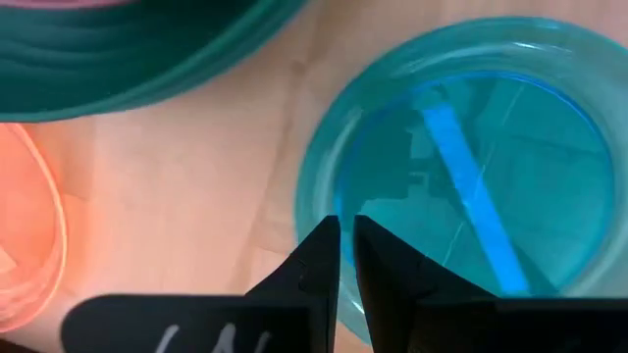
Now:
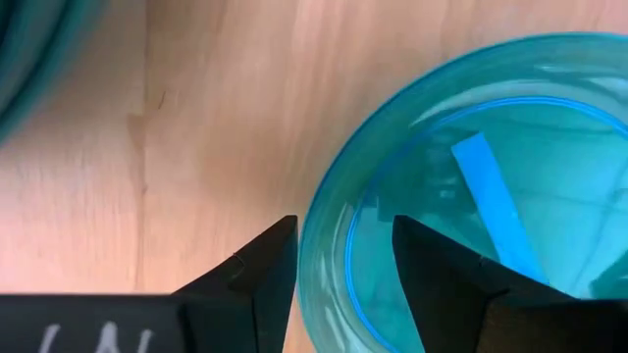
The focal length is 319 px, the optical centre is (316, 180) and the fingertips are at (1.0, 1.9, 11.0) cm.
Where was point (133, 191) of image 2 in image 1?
[280, 126]
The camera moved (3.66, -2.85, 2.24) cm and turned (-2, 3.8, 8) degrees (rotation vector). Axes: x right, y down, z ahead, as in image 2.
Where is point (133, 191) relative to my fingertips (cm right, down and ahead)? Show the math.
In image 1: (280, 126)
Lens distortion: small
Corrected for the turn = (280, 126) rotated by (2, -3.8, -8) degrees = (250, 121)
Shift in x = 250 − 133 = 117 px
Pixels from centre = 250 − 316 = -66 px
Depth = (focal length × move right − pixels from centre × move ahead) ÷ shift = (319 × 3.66 − (-66) × 2.24) ÷ 117 = (1167.54 − (-147.84)) ÷ 117 = 1315.38 ÷ 117 = 11.2 cm
Right of the camera = (x − centre x) × depth ÷ focal length = (133 − 316) × 11.2 ÷ 319 = -6.4 cm
Down from the camera = (y − centre y) × depth ÷ focal length = (191 − 180) × 11.2 ÷ 319 = 0.4 cm
From the fingertips = (right, down, depth) − fingertips = (-6.4, 0.4, 11.2) − (1.0, 1.9, 11.0) = (-7.4, -1.5, 0.2) cm
If I closed now, would that point be between the fingertips? no
